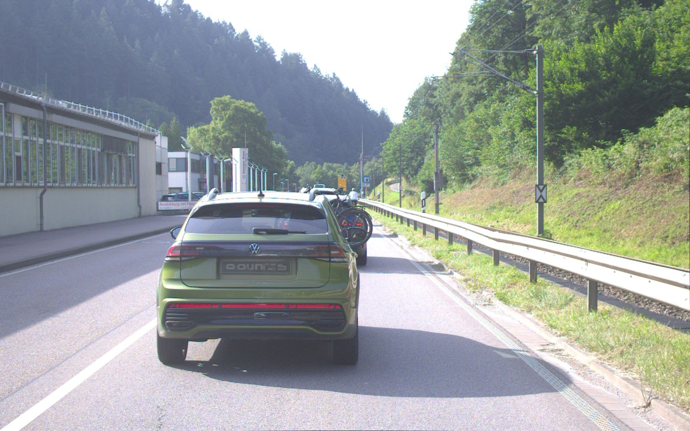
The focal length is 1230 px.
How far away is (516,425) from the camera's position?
8.13 metres

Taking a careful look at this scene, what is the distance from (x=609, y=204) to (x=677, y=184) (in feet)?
17.5

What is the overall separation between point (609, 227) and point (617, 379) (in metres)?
41.9

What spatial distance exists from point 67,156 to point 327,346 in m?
33.7

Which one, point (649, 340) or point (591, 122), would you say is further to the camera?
point (591, 122)

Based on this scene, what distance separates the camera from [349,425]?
819cm

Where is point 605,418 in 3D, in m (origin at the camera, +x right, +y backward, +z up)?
(1.78, -8.36, -1.40)

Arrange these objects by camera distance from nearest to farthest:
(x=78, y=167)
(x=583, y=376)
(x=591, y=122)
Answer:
1. (x=583, y=376)
2. (x=78, y=167)
3. (x=591, y=122)

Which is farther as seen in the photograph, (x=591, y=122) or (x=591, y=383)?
(x=591, y=122)

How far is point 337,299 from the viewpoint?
9750 millimetres

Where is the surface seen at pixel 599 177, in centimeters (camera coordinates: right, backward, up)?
(1389, -6643, 179)

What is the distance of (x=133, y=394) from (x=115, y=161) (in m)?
42.4

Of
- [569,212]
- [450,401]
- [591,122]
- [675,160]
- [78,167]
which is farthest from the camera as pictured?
[591,122]

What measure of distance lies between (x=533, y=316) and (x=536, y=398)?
17.6 ft

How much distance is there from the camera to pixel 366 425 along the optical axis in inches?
321

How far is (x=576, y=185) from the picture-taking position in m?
69.1

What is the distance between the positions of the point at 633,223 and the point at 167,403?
40754 millimetres

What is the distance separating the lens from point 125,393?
9372 millimetres

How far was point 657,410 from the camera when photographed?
8.49 metres

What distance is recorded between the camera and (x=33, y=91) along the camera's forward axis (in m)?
38.7

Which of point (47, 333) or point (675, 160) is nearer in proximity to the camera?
point (47, 333)

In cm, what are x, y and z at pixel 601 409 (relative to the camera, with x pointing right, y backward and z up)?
(183, -871, -139)

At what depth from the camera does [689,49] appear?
70.0 meters
